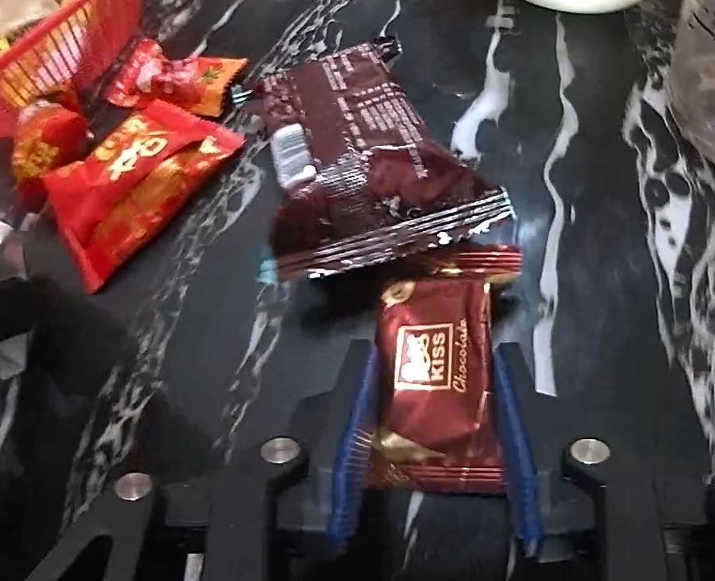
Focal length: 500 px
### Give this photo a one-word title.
Sweets

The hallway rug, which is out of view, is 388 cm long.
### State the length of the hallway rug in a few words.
388 cm long

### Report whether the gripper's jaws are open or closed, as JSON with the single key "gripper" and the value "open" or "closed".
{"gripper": "open"}

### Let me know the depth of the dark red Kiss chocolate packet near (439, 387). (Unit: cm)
11.3 centimetres

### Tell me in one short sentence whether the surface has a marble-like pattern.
Yes, the dark surface has white marble-like veins.

